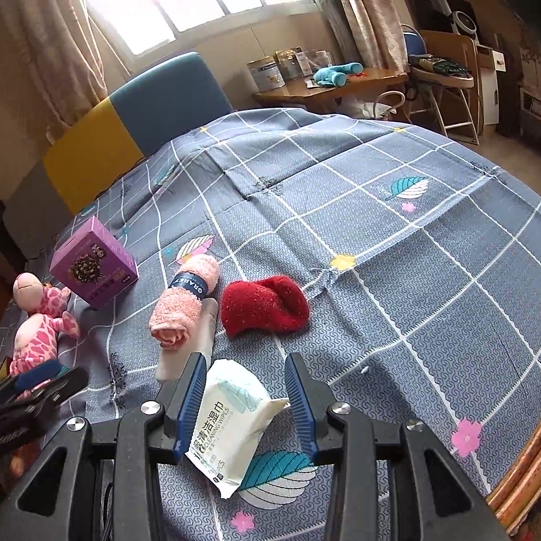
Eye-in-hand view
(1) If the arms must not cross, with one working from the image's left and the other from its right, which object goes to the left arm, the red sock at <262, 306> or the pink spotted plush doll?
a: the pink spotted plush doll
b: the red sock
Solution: a
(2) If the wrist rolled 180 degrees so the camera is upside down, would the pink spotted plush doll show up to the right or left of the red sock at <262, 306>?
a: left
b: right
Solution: b
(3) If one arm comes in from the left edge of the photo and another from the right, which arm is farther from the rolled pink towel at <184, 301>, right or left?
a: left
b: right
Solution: b
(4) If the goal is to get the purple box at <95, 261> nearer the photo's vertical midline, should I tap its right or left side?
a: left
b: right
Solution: a
